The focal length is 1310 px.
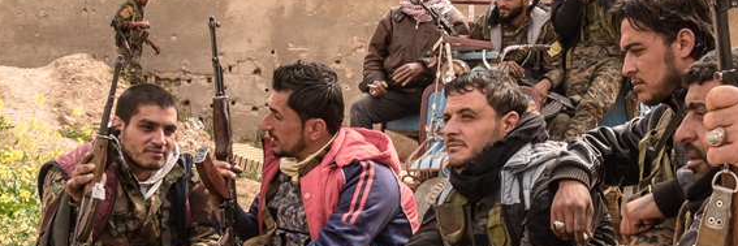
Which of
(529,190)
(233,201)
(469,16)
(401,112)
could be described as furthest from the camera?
(469,16)

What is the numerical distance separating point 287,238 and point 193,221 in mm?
423

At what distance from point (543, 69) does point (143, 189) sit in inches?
133

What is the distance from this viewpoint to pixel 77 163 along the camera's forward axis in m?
5.63

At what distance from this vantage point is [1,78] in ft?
44.8

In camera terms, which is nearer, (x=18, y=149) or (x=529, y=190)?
(x=529, y=190)

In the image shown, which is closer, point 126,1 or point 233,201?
point 233,201

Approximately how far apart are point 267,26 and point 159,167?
27.7 feet

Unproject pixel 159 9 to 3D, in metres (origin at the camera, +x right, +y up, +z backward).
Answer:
(-2.25, 1.22, -14.23)

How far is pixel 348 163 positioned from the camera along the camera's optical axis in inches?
220

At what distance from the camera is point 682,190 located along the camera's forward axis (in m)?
3.98

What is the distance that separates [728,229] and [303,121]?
10.4 ft

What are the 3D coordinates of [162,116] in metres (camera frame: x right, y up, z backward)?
(-0.86, 0.03, -5.56)

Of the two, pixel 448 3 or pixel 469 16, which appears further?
pixel 469 16

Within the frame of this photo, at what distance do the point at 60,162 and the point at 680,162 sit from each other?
268 centimetres

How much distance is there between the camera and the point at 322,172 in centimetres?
562

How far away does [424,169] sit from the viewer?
740cm

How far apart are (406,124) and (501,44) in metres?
1.18

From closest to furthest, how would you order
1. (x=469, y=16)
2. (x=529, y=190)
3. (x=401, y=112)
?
(x=529, y=190) → (x=401, y=112) → (x=469, y=16)

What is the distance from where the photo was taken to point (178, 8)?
14.2 meters

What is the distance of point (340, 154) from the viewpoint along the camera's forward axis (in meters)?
5.60

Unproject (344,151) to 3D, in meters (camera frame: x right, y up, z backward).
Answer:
(-0.10, -0.12, -5.61)

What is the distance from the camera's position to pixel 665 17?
4707mm
